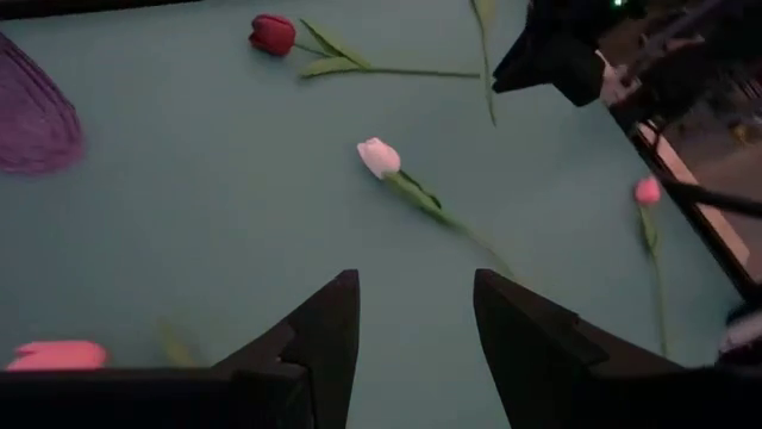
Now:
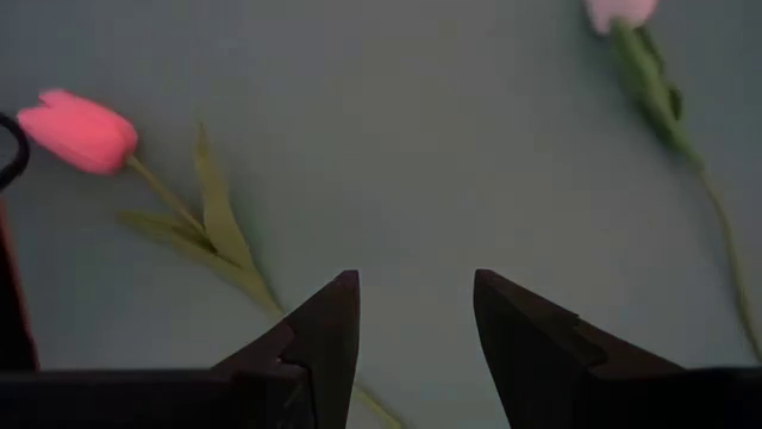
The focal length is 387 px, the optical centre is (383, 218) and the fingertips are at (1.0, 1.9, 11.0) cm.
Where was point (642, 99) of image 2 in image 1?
[418, 205]
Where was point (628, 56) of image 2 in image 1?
[399, 187]
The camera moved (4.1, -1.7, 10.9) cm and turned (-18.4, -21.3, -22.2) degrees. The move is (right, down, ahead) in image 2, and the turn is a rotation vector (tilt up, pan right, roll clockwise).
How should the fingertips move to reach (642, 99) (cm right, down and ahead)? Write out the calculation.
Same point in image 1: (418, 205)
Lens distortion: small, but the parallax is too slight for a reliable depth
Depth: about 24.4 cm
Right of the camera: about 16.6 cm
Down from the camera: about -7.6 cm
From the fingertips = (right, down, depth) - fingertips = (16.6, -7.6, 24.4) - (1.0, 1.9, 11.0) = (15.6, -9.5, 13.4) cm
Between the fingers? no
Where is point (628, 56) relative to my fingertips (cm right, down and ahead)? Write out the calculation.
Same point in image 1: (399, 187)
Lens distortion: small
Without the rotation = (399, 187) rotated by (18.4, 21.3, 22.2) degrees = (598, 88)
Parallax in y = 88 - 56 = 32 px
Pixels from centre = 88 - 218 = -130 px
Depth = (focal length * move down - pixels from centre * move ahead) / parallax = (387 * (-1.7) - (-130) * 10.9) / 32 = (-657.9 - (-1417)) / 32 = 759.1 / 32 = 23.7 cm
Right of the camera: about 15.2 cm
Down from the camera: about -10.1 cm
From the fingertips = (right, down, depth) - fingertips = (15.2, -10.1, 23.7) - (1.0, 1.9, 11.0) = (14.2, -12.0, 12.7) cm
Between the fingers? no
